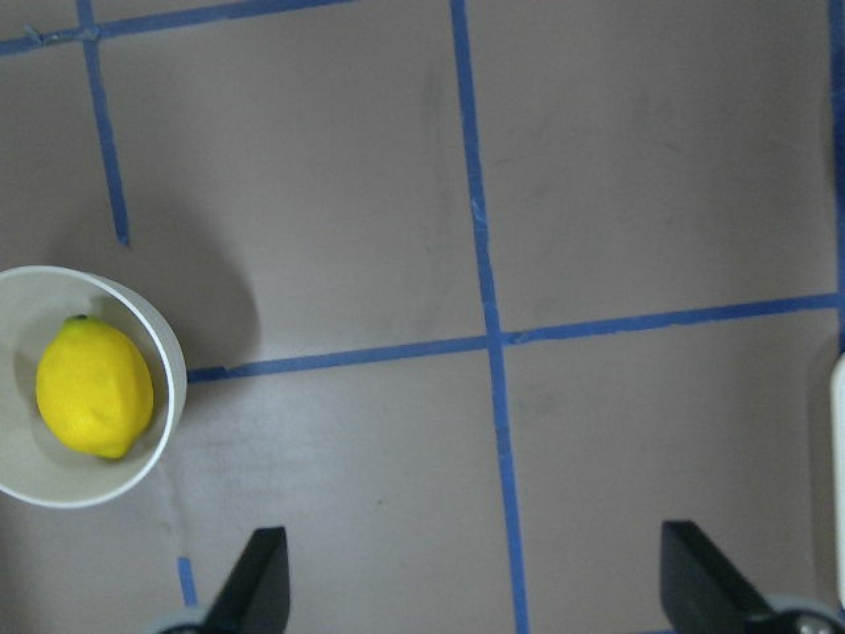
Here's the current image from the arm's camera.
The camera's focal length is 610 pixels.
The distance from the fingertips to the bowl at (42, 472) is 14.3 inches.
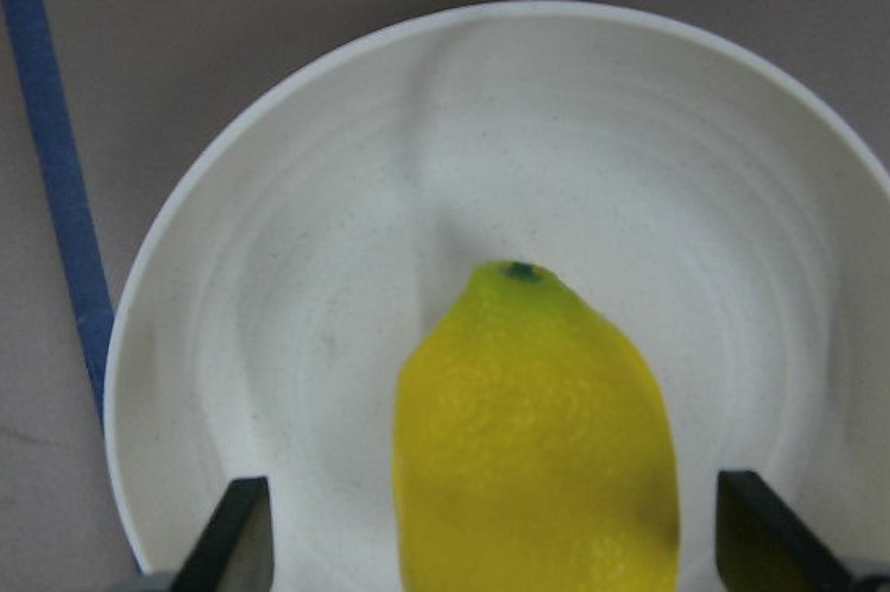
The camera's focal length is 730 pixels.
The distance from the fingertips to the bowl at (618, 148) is 3.4 inches.
